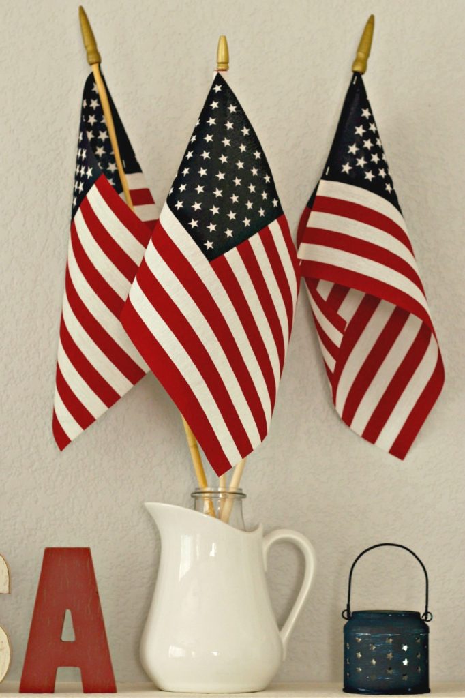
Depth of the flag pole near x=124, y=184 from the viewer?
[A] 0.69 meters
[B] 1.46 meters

B

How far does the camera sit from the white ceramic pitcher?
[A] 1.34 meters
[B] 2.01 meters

A

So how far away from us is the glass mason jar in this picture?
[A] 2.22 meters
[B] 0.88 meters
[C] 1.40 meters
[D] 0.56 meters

C

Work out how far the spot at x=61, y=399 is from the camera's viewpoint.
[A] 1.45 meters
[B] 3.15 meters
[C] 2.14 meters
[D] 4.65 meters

A

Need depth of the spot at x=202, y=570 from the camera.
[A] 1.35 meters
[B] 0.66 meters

A

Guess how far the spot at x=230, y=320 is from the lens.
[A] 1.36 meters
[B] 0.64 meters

A

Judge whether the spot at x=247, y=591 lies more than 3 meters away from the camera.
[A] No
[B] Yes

A

